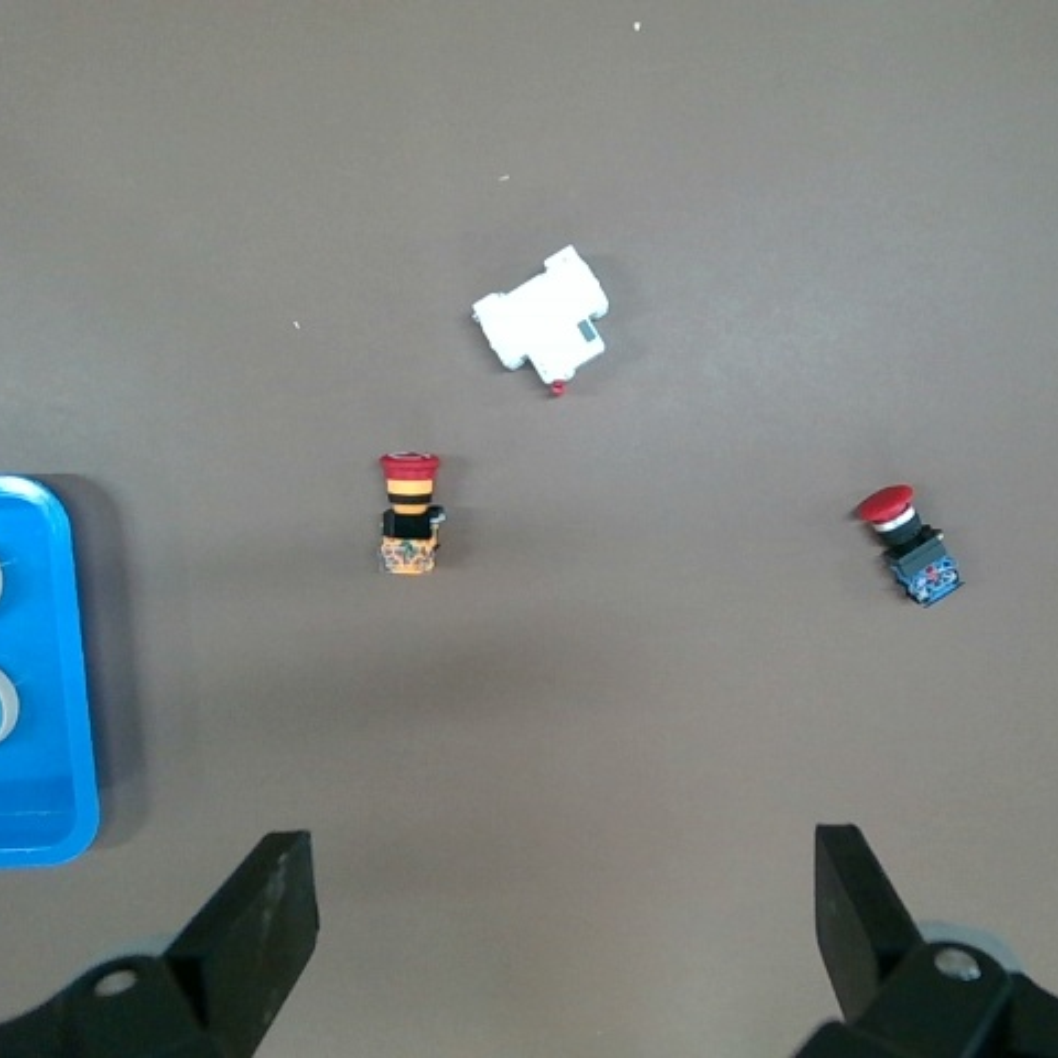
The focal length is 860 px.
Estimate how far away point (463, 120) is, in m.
0.547
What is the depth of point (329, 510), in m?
0.576
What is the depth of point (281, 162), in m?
0.546
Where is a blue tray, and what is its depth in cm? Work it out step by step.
Pixel: (9, 805)
Endpoints: (4, 477), (4, 865)
Size in pixels = 865 − 477 = 388 px
True size ≈ 26.2 cm
Distance = focal length × true size / size in pixels = 860 × 26.2 / 388 = 58.1 cm
